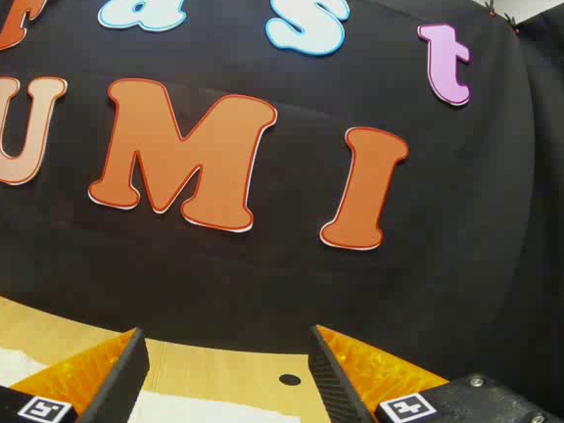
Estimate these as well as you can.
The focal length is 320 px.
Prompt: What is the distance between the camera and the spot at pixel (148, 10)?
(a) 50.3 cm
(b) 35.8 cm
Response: (a)

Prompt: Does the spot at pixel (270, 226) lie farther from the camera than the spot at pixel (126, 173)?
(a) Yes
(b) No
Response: (a)

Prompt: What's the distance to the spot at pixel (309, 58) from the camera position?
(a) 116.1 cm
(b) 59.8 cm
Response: (b)

